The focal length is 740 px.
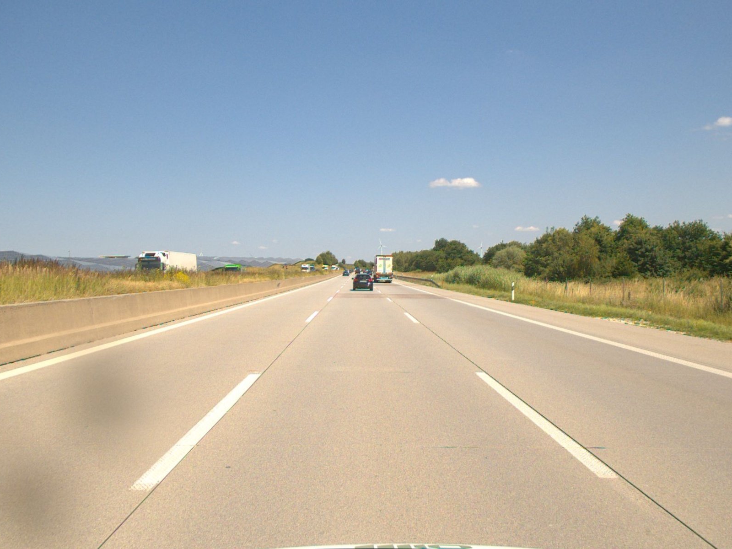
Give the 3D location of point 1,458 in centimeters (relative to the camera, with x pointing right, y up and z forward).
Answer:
(-299, -144, 611)

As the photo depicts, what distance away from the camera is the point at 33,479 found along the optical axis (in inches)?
216

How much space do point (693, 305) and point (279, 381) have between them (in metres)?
23.4

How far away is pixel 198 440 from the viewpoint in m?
6.76

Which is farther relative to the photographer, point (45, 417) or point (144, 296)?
point (144, 296)

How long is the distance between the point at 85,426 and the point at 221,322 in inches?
601

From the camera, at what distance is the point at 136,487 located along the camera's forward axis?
534 cm

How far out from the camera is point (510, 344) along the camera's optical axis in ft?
53.2

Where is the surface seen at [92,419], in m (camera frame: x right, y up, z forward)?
(-2.84, -1.43, 7.71)

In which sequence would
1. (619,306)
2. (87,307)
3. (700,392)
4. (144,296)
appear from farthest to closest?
(619,306), (144,296), (87,307), (700,392)

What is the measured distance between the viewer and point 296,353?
46.3ft

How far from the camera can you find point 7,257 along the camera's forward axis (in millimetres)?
14231

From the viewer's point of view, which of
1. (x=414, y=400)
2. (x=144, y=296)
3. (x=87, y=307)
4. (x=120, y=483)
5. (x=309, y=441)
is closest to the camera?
(x=120, y=483)

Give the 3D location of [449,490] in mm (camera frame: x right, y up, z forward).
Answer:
(601, -1485, 5338)

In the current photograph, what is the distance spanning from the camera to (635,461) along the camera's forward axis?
20.1ft

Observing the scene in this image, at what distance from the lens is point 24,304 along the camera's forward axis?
13.2 metres

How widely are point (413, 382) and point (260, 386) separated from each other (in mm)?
2139

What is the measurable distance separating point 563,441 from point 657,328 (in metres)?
16.2

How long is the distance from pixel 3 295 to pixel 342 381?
6.67 m

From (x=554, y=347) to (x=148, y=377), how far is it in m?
8.54

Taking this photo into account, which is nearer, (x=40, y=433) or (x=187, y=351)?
(x=40, y=433)

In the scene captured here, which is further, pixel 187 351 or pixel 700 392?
pixel 187 351

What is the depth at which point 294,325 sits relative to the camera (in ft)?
70.5
